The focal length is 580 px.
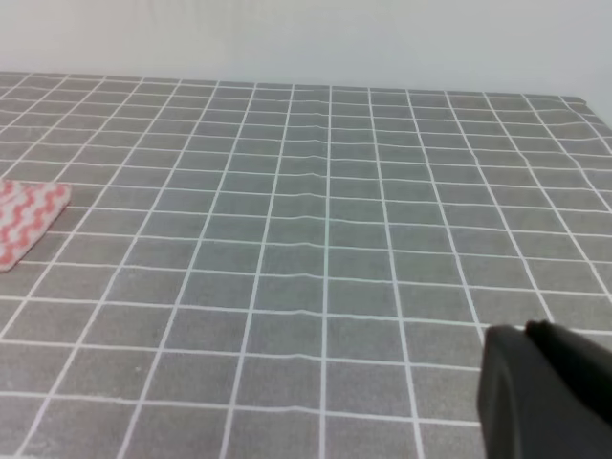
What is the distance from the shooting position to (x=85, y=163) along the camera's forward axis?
1.608ft

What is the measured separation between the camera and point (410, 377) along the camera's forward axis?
298 millimetres

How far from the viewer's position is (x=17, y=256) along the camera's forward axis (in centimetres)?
37.9

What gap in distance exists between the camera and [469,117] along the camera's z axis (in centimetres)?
60.1

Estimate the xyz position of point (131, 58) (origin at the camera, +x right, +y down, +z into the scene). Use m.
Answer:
(-0.186, -0.213, 0.666)

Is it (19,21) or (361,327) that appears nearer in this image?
(361,327)

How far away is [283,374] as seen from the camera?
0.974 ft

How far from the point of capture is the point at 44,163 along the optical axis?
0.487 m

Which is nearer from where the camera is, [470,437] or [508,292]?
[470,437]

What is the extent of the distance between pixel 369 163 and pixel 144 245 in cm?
21.3

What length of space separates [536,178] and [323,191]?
0.184 m

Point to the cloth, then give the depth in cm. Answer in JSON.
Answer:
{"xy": [29, 219], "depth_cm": 41.2}

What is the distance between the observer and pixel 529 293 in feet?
1.179

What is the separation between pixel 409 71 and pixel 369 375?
443 mm

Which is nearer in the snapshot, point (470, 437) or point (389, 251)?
point (470, 437)

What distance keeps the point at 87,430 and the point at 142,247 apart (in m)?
0.147

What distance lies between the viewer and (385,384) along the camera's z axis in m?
0.293

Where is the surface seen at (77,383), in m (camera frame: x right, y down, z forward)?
(-0.107, 0.068, 0.290)
